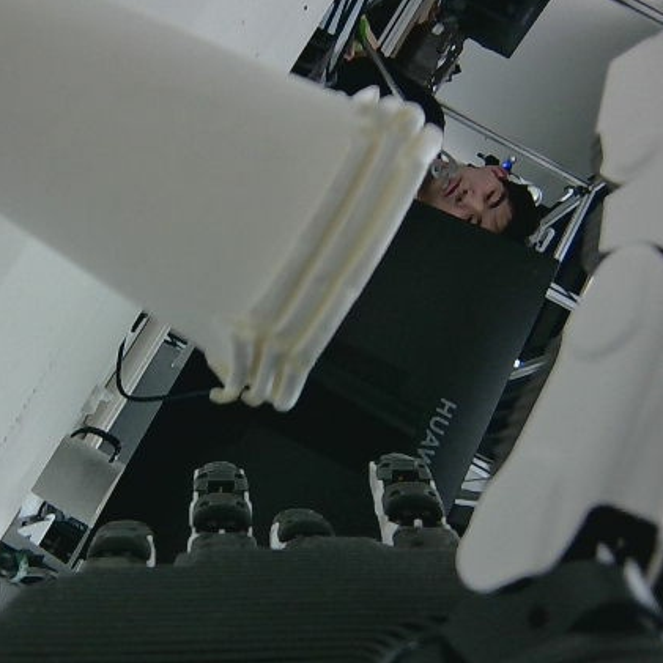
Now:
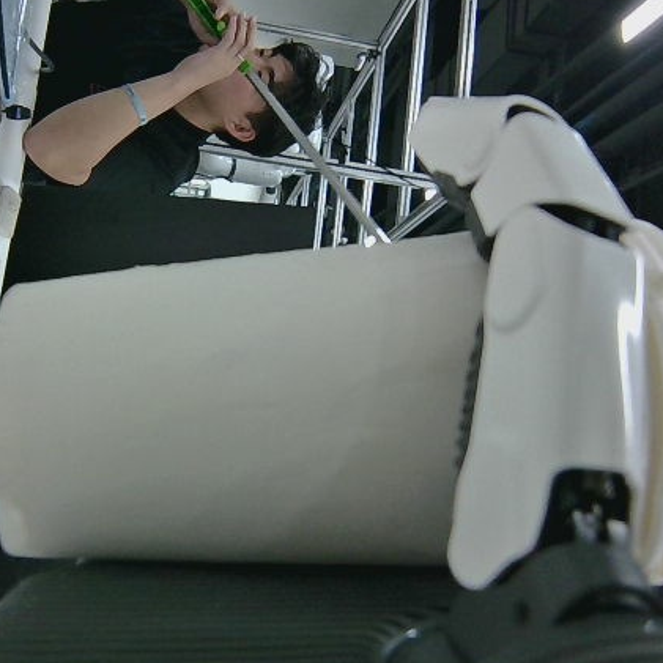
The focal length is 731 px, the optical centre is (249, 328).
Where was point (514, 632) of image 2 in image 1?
on the gripper
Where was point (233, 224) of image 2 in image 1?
[486, 246]
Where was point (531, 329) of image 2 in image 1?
moved
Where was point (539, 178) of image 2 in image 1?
moved
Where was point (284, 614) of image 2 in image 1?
on the gripper
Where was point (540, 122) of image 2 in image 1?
moved
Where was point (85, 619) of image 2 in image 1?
on the gripper
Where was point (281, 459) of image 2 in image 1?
out of view
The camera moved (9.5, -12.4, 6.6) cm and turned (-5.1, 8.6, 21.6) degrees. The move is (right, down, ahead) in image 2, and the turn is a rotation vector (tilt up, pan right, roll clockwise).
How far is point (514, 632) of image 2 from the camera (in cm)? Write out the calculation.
In image 1: it moves with the camera, so can't triangulate
Depth by eye ≈ 8.3 cm
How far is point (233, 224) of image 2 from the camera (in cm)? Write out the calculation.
In image 1: (486, 246)
Lens distortion: small
With the camera's turn undone = (486, 246) rotated by (5.1, -8.6, -21.6) degrees = (318, 124)
Disparity in y = 124 - 224 = -100 px
Pixels from centre = 124 - 328 = -204 px
Depth = (focal length × move down - pixels from centre × move ahead) / disparity = (731 × (-12.4) - (-204) × 6.6) / (-100) = (-9064.4 - (-1346.4)) / (-100) = -7718 / (-100) = 77.2 cm
